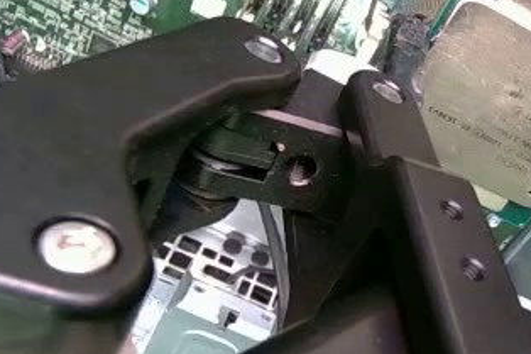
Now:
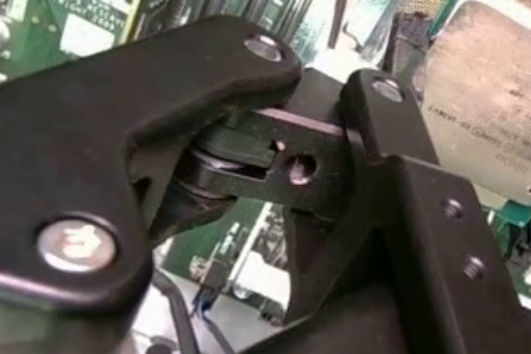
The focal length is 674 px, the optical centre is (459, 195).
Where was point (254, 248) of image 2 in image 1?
hidden
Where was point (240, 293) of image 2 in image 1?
hidden
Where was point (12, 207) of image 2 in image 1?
on the gripper
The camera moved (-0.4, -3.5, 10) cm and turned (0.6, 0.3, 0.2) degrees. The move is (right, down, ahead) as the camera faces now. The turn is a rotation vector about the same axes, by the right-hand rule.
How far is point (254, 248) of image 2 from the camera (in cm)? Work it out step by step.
Same point in image 1: hidden, so can't triangulate
Estimated depth ≈ 23.3 cm
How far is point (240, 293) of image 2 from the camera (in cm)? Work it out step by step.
Same point in image 1: hidden, so can't triangulate
Estimated depth ≈ 24.5 cm
